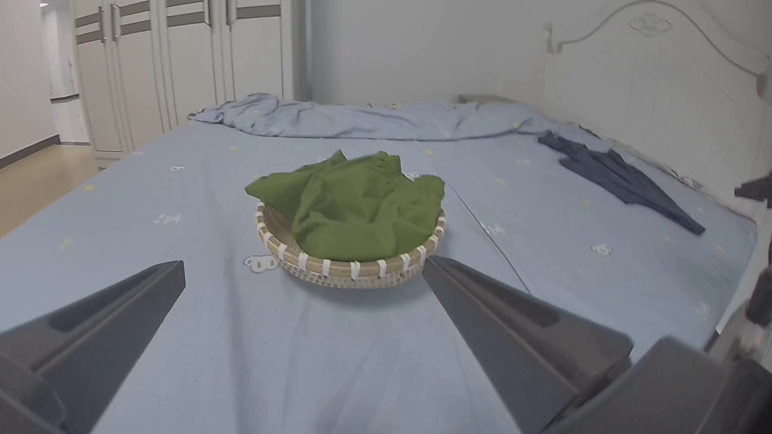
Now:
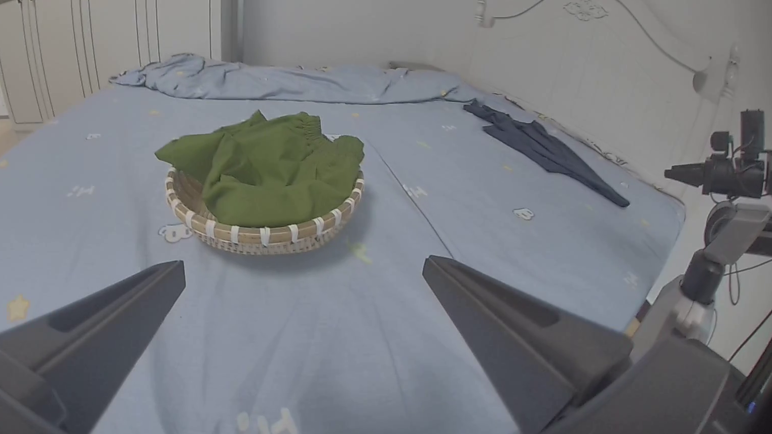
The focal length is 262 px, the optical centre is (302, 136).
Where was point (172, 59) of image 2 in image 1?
[247, 98]
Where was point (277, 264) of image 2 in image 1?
[359, 298]
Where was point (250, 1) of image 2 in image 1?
[317, 41]
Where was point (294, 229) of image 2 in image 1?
[383, 264]
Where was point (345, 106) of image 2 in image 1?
[418, 143]
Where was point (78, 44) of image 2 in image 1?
[159, 82]
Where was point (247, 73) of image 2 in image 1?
[320, 112]
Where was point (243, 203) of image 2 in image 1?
[332, 238]
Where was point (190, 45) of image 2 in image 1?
[264, 85]
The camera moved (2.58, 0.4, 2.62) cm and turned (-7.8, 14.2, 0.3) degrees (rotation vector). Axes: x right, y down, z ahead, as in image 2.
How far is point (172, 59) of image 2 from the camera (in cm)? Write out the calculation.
Match in image 1: (247, 98)
Lens distortion: too large to triangulate
Estimated depth ~ 99.6 cm
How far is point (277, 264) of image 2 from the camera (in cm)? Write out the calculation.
Match in image 1: (359, 298)
Lens distortion: too large to triangulate
Estimated depth ~ 30.2 cm
